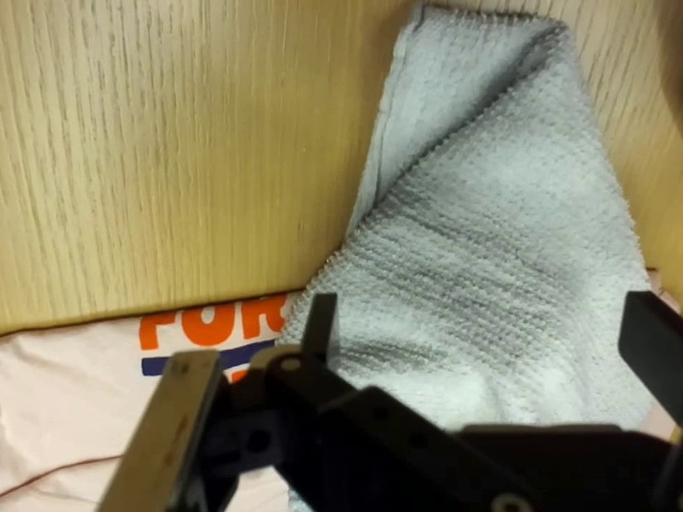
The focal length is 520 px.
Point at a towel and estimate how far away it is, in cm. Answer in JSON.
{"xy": [496, 227], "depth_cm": 24.0}
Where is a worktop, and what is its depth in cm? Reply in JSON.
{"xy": [113, 163], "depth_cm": 24.3}
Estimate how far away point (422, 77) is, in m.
0.226
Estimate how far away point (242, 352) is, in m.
0.289
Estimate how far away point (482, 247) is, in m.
0.240
